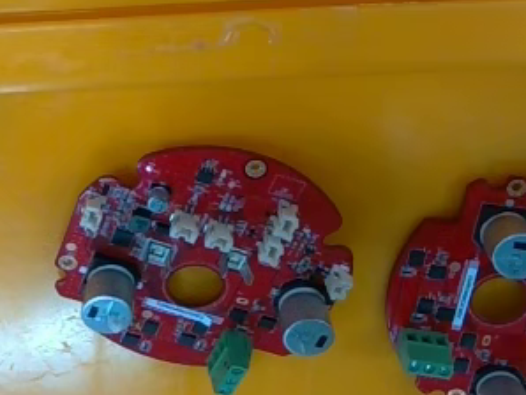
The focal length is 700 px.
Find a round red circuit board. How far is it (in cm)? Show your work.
Position in the image: (262, 228)
Opposite edges: (59, 255), (350, 255)
Size in the image = 350 − 59 = 291 px
Real size ≈ 9.4 cm
Depth = focal length × real size ÷ size in the image = 700 × 9.4 ÷ 291 = 22.6 cm
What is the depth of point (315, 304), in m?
0.222
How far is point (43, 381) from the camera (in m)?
0.251
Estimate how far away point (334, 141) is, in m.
0.221
